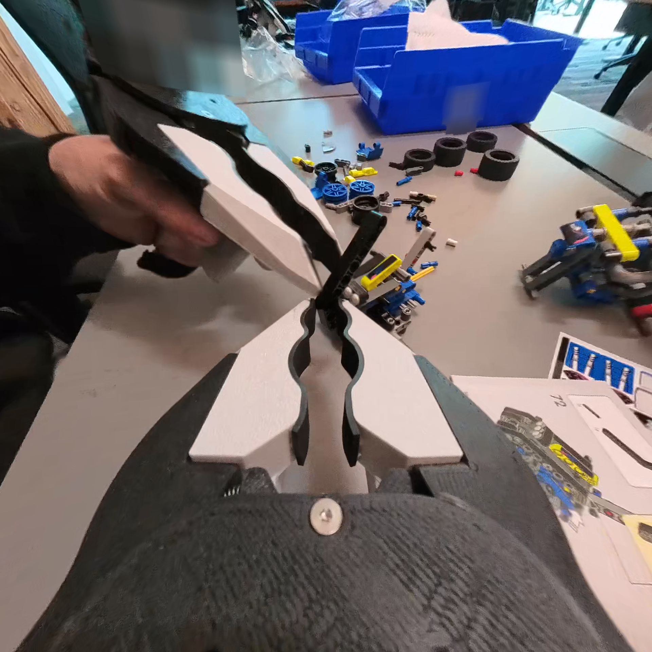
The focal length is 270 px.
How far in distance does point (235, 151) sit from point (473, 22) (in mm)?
651

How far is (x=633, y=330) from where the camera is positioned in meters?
0.21

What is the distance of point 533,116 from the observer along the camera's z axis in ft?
1.52

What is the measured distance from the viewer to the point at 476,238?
28.9 centimetres

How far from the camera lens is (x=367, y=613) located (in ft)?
0.13

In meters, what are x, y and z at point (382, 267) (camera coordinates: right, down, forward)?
(0.040, -0.041, 0.191)

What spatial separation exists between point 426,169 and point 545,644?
44.1 cm

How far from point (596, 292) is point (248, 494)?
0.29 m

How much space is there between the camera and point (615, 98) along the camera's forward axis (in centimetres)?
164.4

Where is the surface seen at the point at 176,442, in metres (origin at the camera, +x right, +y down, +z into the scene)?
(-0.036, 0.028, 0.066)

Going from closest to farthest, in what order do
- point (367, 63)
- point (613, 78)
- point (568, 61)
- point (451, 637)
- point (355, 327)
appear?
point (451, 637), point (355, 327), point (568, 61), point (367, 63), point (613, 78)

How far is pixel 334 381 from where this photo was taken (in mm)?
195

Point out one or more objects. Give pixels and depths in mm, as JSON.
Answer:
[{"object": "half-built model", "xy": [391, 282], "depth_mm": 198}, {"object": "grey table", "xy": [176, 335], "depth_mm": 222}]

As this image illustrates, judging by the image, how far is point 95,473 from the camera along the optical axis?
0.16 metres

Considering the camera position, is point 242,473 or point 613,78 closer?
point 242,473

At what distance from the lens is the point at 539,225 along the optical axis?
0.979ft

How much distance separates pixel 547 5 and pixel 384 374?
19.998ft

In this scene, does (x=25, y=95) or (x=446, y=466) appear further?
(x=25, y=95)
